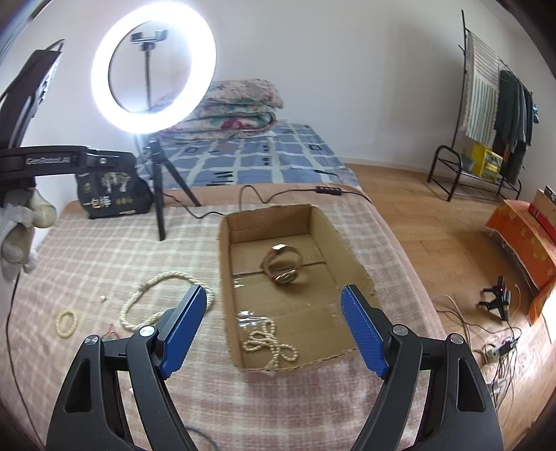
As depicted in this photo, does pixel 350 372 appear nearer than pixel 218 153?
Yes

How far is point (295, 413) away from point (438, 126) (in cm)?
216.9

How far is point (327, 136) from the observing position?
58.58 inches

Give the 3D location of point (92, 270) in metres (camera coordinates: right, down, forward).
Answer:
(-0.366, 0.080, 0.311)

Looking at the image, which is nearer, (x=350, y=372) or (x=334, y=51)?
(x=350, y=372)

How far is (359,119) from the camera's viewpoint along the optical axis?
1.391 meters

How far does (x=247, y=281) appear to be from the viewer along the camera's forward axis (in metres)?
0.312

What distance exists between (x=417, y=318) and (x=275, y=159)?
0.701m

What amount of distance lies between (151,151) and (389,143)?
1758 mm

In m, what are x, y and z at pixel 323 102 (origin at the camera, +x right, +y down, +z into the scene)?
(0.359, -0.928, 1.321)

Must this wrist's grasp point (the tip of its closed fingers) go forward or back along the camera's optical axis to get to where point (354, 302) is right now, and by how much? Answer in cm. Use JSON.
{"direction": "back", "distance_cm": 3.3}

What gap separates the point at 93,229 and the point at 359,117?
67.56 inches

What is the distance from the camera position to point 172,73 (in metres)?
1.075

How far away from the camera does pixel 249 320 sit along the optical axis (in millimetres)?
260

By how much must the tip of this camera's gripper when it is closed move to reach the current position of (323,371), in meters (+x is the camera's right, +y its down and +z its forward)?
(0.057, 0.129, 0.079)

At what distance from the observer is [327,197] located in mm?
518

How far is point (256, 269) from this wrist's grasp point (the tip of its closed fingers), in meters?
0.206

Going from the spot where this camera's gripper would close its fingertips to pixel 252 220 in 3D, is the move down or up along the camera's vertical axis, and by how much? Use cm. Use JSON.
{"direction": "up", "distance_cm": 5.4}

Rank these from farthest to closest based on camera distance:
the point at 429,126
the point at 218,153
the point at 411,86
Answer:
the point at 429,126 → the point at 411,86 → the point at 218,153

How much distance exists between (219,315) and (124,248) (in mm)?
269

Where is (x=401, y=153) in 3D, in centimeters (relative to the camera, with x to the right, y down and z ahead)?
(111.5, -67.3, 153.9)

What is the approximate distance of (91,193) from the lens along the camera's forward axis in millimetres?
411

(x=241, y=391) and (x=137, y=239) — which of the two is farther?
(x=137, y=239)

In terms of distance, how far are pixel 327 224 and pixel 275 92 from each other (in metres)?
0.908

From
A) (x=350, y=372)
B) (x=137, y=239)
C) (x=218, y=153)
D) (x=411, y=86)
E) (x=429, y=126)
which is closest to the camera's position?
(x=350, y=372)

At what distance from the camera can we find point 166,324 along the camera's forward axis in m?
0.076

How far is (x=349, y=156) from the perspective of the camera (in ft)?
5.227
